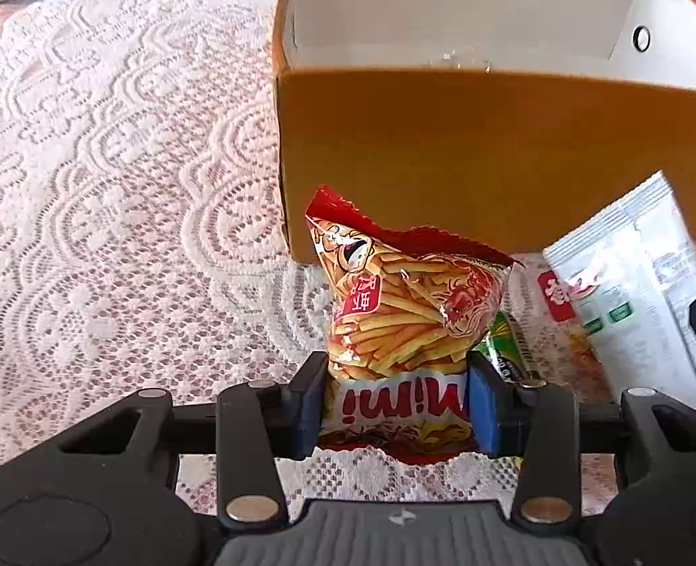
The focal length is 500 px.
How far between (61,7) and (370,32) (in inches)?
15.10

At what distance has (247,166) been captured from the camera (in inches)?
11.94

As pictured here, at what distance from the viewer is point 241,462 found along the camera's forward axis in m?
0.078

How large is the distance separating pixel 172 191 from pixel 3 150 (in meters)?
0.172

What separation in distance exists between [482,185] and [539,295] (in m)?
0.076

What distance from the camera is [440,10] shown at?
349 mm

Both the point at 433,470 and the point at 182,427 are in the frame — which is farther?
the point at 433,470

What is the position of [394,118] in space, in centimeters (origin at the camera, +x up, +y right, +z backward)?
(6.2, 1.7, -18.2)

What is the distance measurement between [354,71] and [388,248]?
6.4 centimetres

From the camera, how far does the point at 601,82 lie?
16.9cm

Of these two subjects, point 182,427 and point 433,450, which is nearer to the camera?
point 182,427

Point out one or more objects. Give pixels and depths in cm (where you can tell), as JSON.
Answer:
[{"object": "Mimi chip bag", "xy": [400, 334], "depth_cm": 14.0}, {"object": "lace tablecloth", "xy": [84, 172]}]

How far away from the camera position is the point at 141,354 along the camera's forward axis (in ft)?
0.767

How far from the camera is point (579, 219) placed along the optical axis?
0.247 metres

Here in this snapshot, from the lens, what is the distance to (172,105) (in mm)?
336

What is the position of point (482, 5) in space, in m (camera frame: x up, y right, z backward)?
(0.220, 0.103, -0.344)

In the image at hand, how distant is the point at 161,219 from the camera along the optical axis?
0.918 feet

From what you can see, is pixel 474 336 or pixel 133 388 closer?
pixel 474 336
